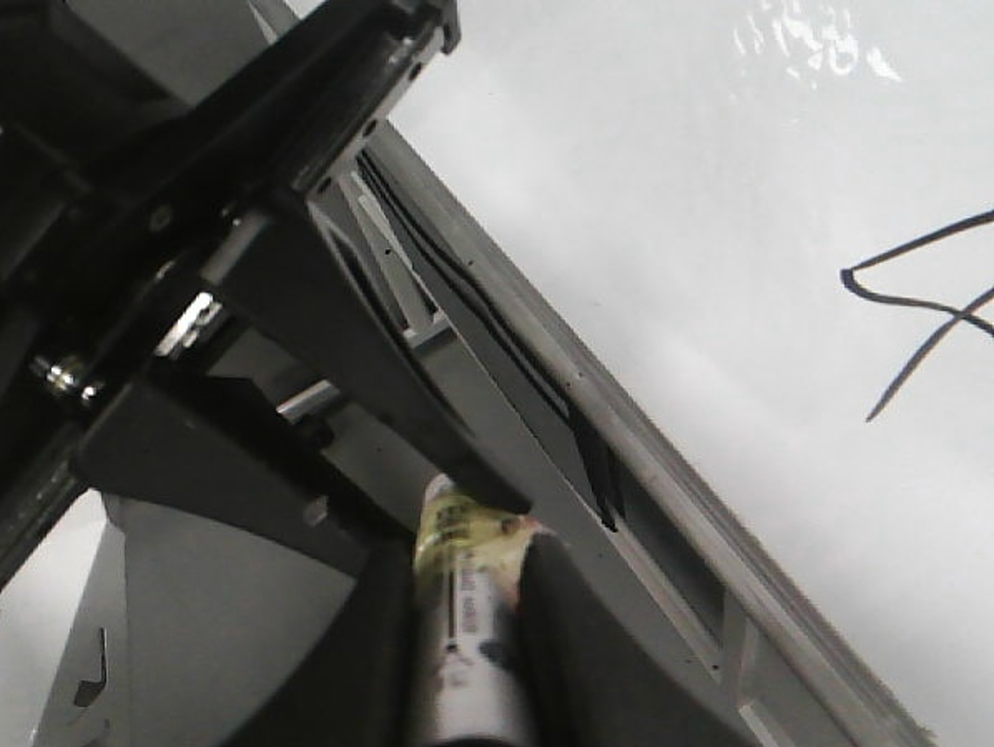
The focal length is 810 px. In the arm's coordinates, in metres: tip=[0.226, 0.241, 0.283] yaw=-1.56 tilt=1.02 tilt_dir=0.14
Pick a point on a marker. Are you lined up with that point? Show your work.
Marker: at (471, 633)
Going straight down, the gripper lands at: (473, 603)
Error right in the image ≈ 0.004 m
Error up in the image ≈ -0.012 m
Image right, in the arm's axes = (cos(yaw), sin(yaw)) = (cos(-1.56), sin(-1.56)) = (0.011, -1.000)
Image up, in the arm's axes = (-sin(yaw), cos(yaw)) = (1.000, 0.011)
Move = error right * image right + error up * image up = 0.004 * (0.011, -1.000) + (-0.012) * (1.000, 0.011) = (-0.012, -0.004) m
Goal = tip + move = (0.226, 0.241) + (-0.012, -0.004) = (0.214, 0.237) m
Length of the move = sqrt((-0.012)^2 + (-0.004)^2) = 0.013 m
Lined up (within 0.02 m)? 0.013 < 0.02, so yes
